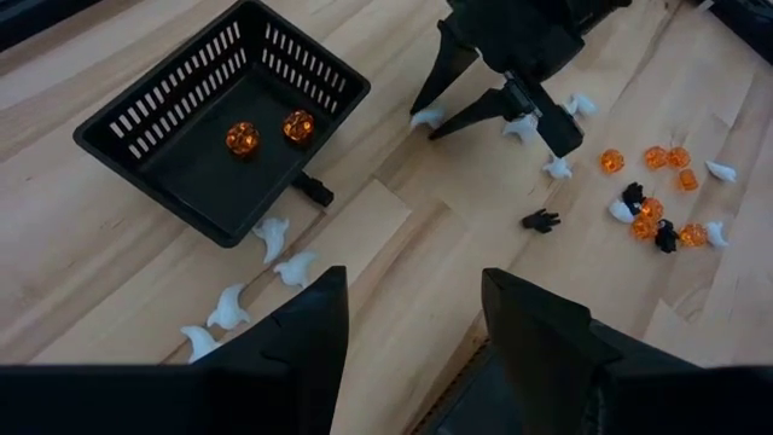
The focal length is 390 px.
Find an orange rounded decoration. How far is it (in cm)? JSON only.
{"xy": [298, 122], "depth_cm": 30.8}
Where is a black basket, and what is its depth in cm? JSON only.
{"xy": [250, 71], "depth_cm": 31.9}
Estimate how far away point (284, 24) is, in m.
0.281
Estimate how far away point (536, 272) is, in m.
0.341
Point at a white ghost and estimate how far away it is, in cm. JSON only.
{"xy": [272, 228], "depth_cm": 28.4}
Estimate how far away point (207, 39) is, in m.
0.264
